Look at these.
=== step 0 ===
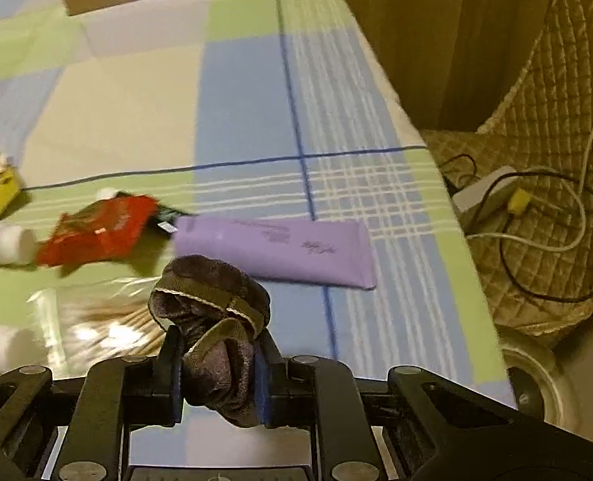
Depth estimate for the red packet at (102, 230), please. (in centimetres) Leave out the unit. 23.8
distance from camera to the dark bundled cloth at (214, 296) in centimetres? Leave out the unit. 11.7
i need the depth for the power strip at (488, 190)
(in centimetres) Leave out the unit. 62.0
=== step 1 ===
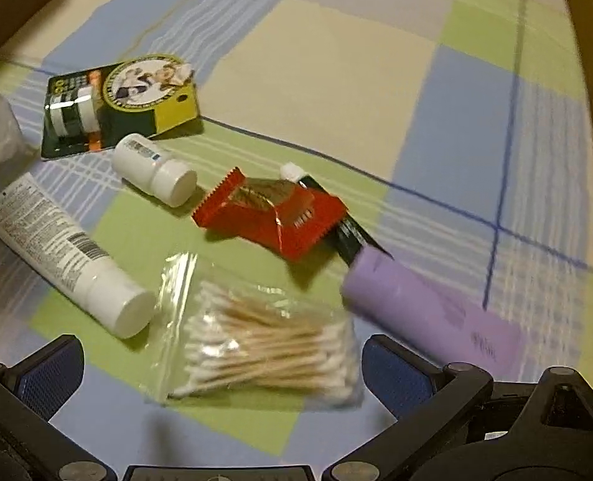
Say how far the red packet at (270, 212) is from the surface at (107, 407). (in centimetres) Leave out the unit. 12.3
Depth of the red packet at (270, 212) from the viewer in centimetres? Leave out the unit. 22.8
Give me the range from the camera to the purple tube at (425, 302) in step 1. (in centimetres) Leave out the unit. 21.5
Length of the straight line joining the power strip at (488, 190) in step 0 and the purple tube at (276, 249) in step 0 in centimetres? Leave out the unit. 48.0
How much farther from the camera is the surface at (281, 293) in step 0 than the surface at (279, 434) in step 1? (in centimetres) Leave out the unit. 5.0
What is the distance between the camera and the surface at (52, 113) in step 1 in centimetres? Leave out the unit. 25.7
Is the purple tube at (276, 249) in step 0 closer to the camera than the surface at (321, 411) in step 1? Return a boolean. False
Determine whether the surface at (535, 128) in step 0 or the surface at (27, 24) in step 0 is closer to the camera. surface at (27, 24) in step 0
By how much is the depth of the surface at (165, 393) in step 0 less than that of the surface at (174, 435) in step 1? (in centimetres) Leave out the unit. 10.4
